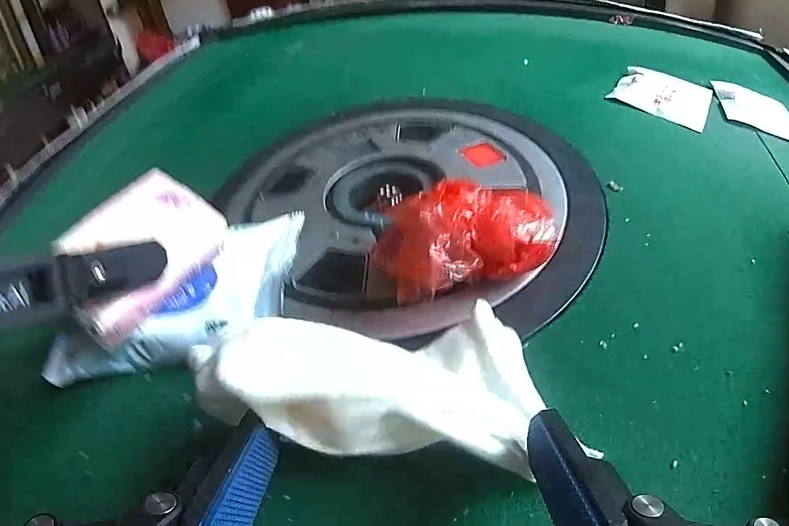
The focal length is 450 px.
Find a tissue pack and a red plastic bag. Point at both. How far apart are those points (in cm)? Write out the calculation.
Tissue pack: pixel (152, 210), depth ≈ 17.9 cm
Red plastic bag: pixel (465, 241), depth ≈ 15.9 cm
Difference across the image ≈ 13.8 cm
Depth difference = 17.9 - 15.9 = 2.0 cm
Total distance = √(difference across the image² + depth difference²) = √(13.8² + 2.0²) = 13.9 cm
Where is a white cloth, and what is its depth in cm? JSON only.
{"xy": [371, 386], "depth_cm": 12.3}
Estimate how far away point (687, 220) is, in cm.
19.7
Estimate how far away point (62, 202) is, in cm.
32.0
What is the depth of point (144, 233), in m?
0.172
